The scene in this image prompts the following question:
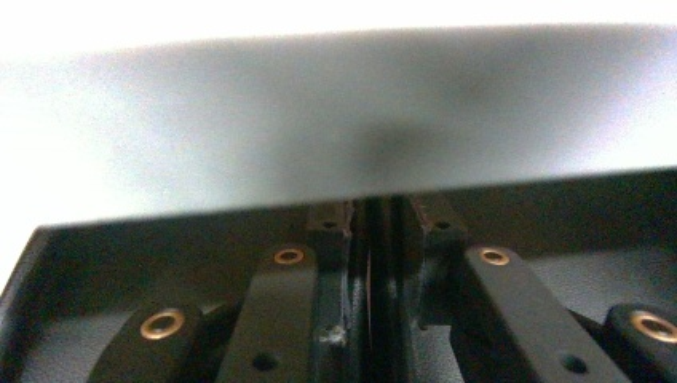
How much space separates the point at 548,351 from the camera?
0.048 meters

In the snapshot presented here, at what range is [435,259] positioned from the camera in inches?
2.97

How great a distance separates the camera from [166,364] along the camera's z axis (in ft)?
0.168

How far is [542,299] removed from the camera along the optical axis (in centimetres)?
5.8

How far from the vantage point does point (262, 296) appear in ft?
0.197

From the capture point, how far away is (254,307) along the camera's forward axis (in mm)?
58

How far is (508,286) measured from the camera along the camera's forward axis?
0.061 meters

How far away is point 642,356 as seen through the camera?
5.2 centimetres
